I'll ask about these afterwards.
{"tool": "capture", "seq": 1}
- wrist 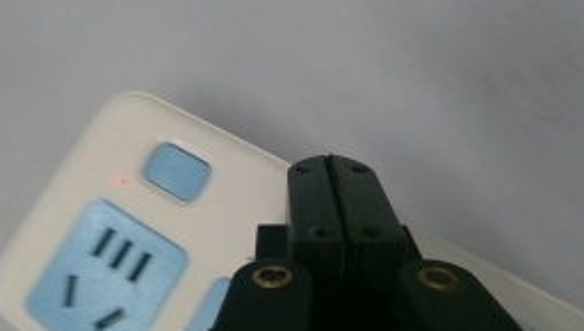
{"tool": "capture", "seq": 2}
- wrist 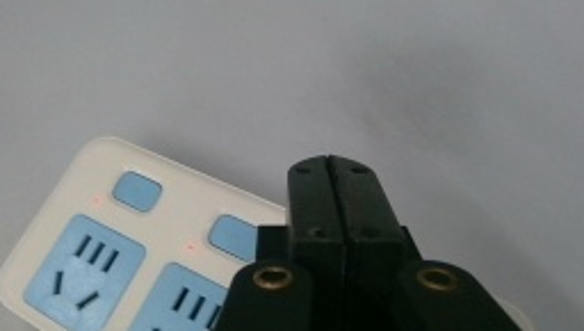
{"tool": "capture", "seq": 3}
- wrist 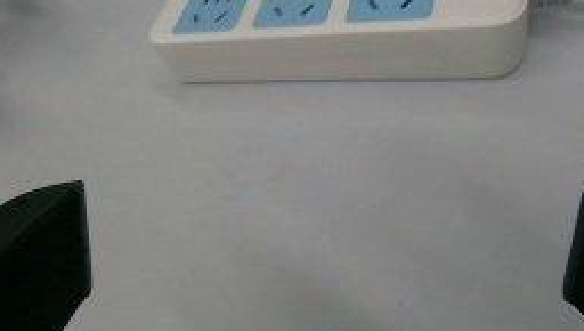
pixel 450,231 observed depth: 16.6 cm
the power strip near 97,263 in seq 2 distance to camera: 16.3 cm
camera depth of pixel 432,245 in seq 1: 9.4 cm
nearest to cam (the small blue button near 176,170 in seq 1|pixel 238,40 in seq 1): the small blue button near 176,170 in seq 1
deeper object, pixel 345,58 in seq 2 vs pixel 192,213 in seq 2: pixel 345,58 in seq 2
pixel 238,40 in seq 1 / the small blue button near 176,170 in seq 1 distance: 6.3 cm
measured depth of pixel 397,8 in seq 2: 21.8 cm
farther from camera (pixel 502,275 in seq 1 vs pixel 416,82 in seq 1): pixel 416,82 in seq 1
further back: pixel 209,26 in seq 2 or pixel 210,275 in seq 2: pixel 209,26 in seq 2
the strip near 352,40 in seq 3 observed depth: 19.7 cm
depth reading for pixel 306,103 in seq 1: 15.5 cm
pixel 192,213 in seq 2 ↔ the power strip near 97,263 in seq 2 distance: 3.6 cm
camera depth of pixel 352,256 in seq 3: 17.1 cm
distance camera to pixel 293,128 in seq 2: 20.3 cm
